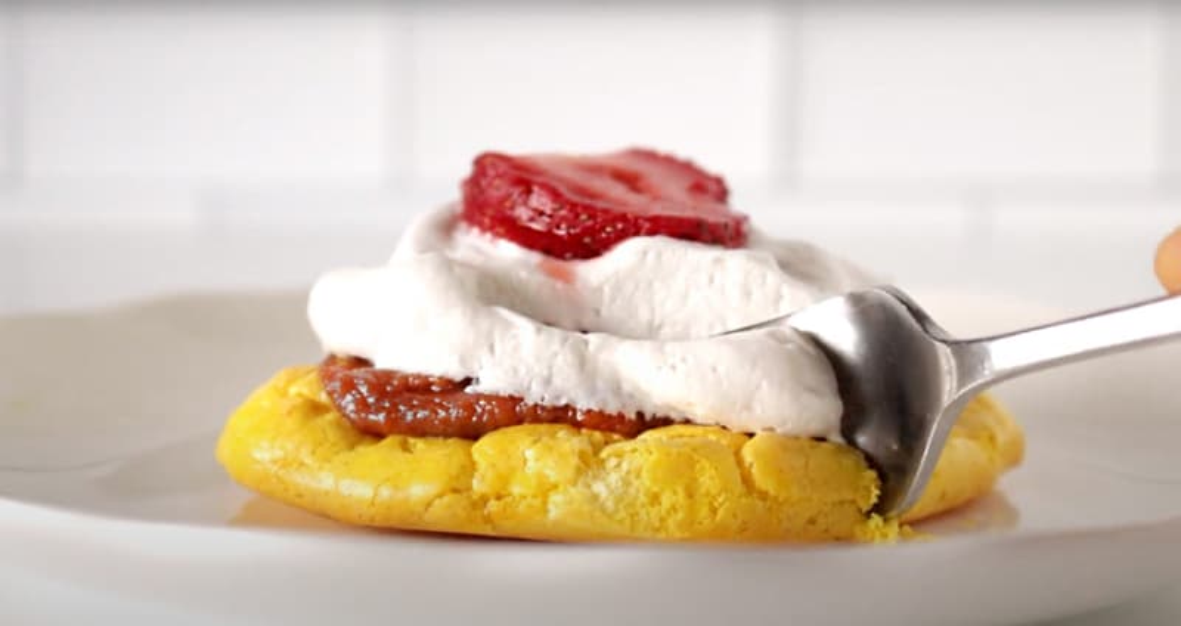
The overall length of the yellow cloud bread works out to 85 mm.
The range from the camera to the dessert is 269 mm.
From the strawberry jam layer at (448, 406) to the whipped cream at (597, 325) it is 22 mm.
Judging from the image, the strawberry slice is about 35 mm long.
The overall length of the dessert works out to 85 mm.
